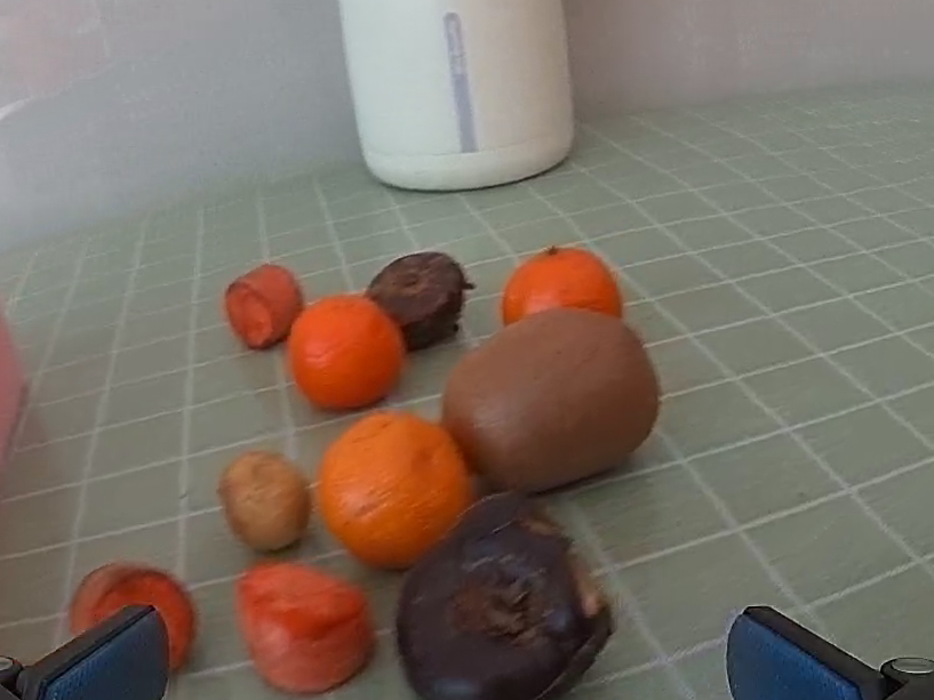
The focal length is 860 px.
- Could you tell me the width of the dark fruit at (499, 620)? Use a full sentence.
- A grasp on the dark fruit at (499, 620) requires a jaw opening of about 4.3cm.
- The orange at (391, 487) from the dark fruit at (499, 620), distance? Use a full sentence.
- The straight-line distance between the orange at (391, 487) and the dark fruit at (499, 620) is 4.6cm.
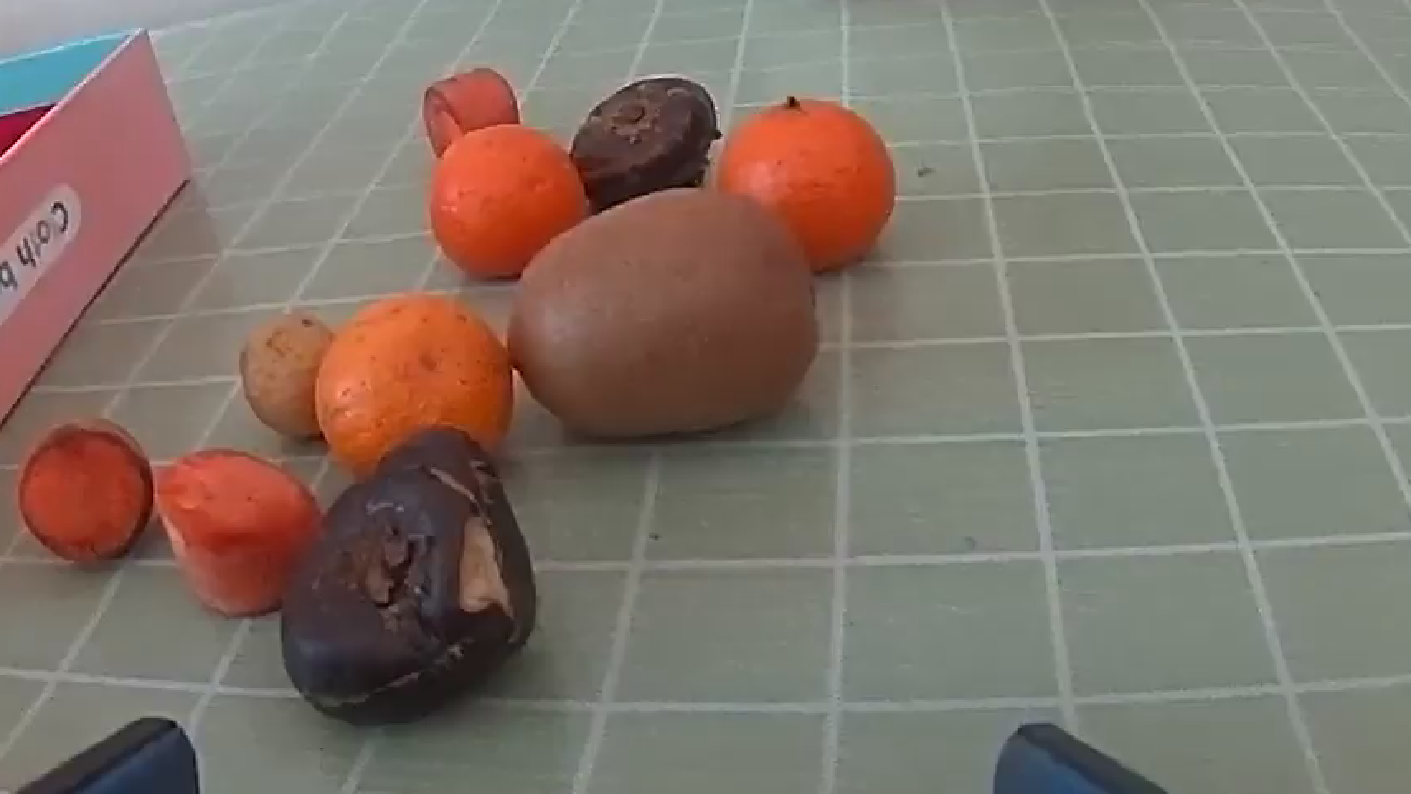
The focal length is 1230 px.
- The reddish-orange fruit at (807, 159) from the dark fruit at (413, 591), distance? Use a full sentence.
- The straight-line distance between the reddish-orange fruit at (807, 159) and the dark fruit at (413, 591) is 13.8cm.
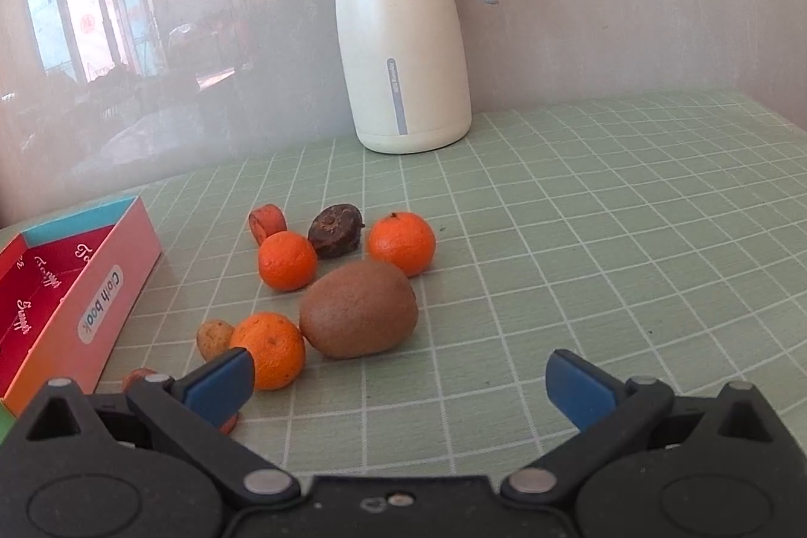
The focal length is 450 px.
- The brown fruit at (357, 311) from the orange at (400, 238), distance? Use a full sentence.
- The straight-line distance between the brown fruit at (357, 311) and the orange at (400, 238) is 6.8cm.
